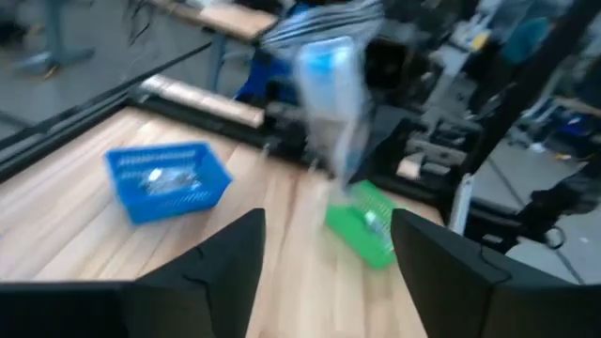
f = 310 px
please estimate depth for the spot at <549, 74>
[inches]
Roughly 20.0 in from the viewpoint.
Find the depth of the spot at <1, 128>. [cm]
Somewhere near 162.9 cm.
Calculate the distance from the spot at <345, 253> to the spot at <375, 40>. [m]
Looks like 0.353 m.
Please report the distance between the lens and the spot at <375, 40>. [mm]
Its depth is about 238 mm.
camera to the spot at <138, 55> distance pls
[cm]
It's about 288.1 cm away.
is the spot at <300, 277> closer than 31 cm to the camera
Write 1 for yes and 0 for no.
0
